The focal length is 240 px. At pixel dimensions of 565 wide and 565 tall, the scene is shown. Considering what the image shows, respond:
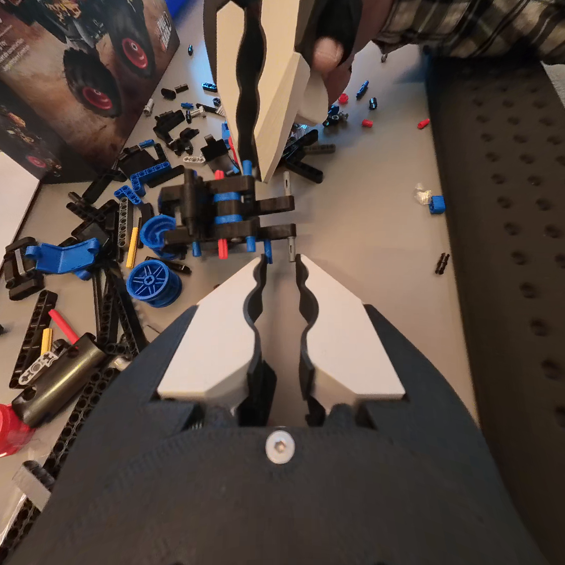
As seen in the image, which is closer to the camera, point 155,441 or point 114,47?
point 155,441

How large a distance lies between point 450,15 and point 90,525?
335 millimetres

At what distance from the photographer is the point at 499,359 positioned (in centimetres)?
13.1

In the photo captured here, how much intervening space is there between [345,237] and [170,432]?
168 millimetres

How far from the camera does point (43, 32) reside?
0.590 feet

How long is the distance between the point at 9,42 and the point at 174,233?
0.619ft

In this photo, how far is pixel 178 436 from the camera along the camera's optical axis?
0.051 meters

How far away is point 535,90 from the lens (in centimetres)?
20.3

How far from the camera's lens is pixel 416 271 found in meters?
0.170

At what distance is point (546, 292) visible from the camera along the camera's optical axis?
0.447ft

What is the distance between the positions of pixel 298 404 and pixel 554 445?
0.121 m

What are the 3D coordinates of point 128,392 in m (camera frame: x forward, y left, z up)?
(0.064, 0.041, -0.029)

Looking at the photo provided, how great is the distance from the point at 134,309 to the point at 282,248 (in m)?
0.123

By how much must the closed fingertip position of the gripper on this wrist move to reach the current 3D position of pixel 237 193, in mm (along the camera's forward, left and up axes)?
(-30, 23, 30)

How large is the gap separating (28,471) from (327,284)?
192mm

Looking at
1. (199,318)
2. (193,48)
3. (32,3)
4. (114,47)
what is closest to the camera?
(199,318)

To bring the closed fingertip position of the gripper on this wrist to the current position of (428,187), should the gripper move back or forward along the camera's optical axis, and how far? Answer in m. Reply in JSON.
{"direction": "forward", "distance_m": 0.047}

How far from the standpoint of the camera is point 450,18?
18.9 cm

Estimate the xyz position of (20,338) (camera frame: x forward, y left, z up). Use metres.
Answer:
(0.180, 0.199, -0.042)

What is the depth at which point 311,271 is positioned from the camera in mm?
115

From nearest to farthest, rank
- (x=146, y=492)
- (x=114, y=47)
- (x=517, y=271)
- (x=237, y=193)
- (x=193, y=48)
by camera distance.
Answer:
(x=146, y=492) < (x=237, y=193) < (x=517, y=271) < (x=114, y=47) < (x=193, y=48)

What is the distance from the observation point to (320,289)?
102 mm

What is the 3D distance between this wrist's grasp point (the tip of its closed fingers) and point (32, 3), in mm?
261

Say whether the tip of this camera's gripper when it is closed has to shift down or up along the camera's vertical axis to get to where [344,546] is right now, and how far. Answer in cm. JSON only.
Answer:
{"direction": "down", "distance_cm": 5.7}

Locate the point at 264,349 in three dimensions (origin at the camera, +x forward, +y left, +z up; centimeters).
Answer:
(15.9, 1.2, -4.5)

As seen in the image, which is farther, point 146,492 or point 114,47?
point 114,47

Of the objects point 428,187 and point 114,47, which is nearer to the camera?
point 428,187
